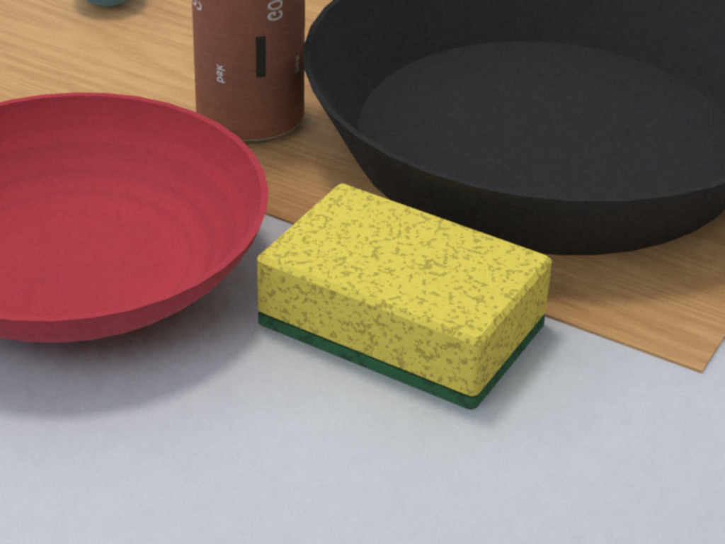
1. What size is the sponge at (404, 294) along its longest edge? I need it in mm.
About 111 mm.
